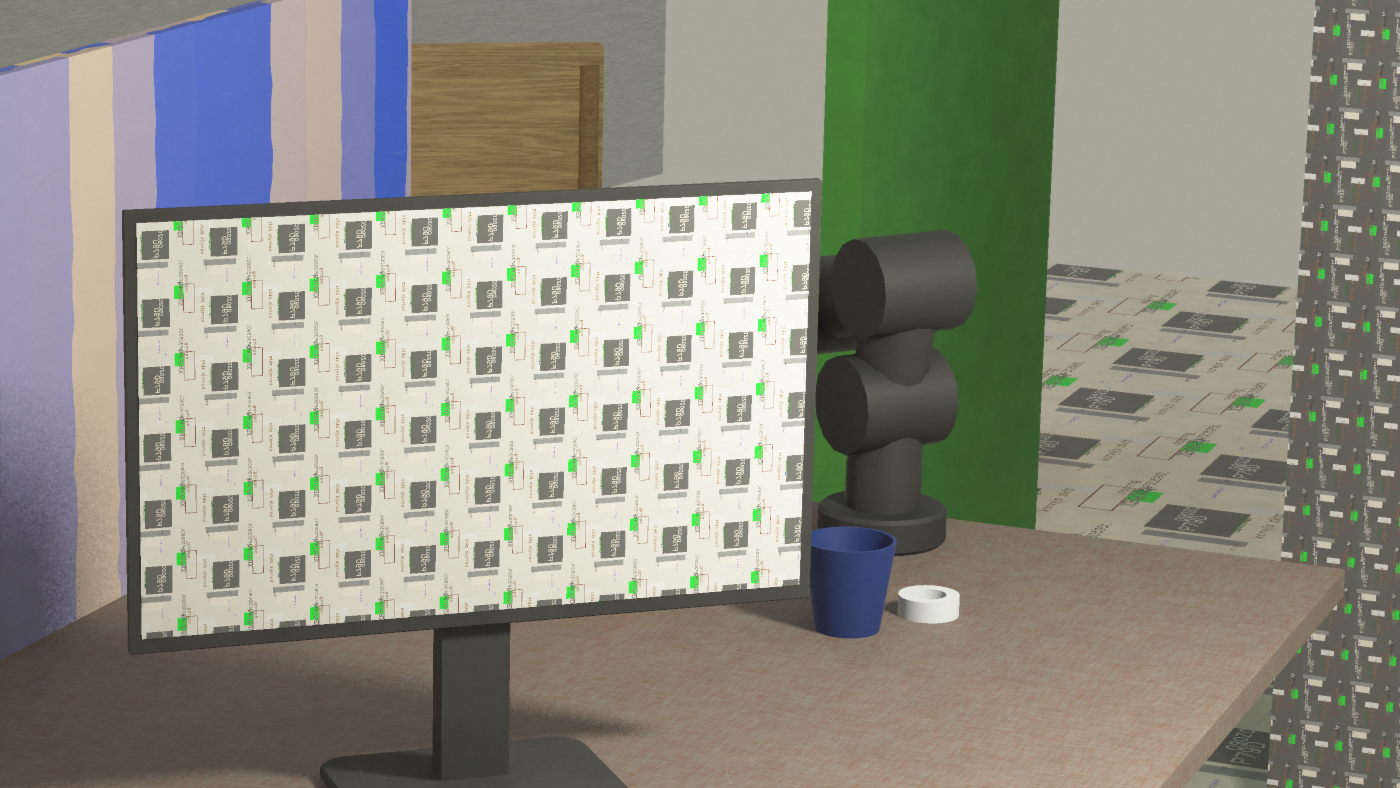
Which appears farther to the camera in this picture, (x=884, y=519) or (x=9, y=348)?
(x=884, y=519)

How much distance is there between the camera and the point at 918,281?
3.623 metres

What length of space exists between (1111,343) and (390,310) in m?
4.652

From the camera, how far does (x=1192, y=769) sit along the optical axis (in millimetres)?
3184

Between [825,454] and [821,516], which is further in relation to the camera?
[825,454]

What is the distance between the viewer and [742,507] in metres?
3.046

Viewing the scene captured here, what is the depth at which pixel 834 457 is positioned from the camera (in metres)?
4.721

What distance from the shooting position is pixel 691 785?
10.032 feet

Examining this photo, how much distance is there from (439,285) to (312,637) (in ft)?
0.941

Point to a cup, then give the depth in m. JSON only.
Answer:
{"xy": [849, 579], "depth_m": 3.417}

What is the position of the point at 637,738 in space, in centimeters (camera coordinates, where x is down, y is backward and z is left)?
(28.1, -316.4, 5.1)

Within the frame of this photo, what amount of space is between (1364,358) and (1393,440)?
4.09 inches

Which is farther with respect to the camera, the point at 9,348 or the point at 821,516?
the point at 821,516

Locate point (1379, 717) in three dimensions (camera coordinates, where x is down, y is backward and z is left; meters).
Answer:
(0.390, -4.671, -0.819)

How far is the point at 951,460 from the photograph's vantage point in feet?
16.721

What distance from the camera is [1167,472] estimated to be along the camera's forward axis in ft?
21.409

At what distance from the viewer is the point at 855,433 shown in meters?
3.675

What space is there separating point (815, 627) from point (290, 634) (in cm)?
66.3
